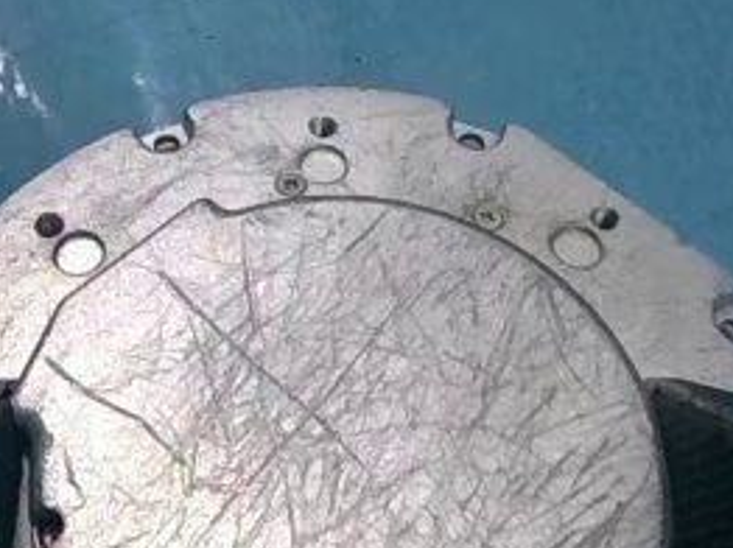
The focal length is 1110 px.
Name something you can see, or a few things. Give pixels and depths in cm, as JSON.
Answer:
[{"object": "motor housing", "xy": [334, 468], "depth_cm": 9.5}]

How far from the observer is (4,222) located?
0.11 metres

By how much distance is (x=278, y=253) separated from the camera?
0.349 ft

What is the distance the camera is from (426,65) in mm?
182

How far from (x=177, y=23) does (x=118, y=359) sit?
90mm

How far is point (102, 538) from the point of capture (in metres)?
0.09

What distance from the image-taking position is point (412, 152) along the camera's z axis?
0.394 feet

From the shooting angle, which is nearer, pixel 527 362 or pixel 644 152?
pixel 527 362

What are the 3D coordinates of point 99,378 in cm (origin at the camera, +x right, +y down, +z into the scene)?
(-2.4, 1.0, 9.9)

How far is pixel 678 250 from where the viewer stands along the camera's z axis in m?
0.12

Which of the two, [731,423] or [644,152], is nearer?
[731,423]

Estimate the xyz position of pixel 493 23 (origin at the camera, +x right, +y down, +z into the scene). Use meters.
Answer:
(0.021, -0.042, 0.189)

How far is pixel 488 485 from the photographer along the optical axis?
3.79 inches

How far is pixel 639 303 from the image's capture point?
0.371 feet

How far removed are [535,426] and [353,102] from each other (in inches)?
1.69

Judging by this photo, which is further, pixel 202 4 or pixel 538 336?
pixel 202 4

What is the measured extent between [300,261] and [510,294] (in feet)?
0.07
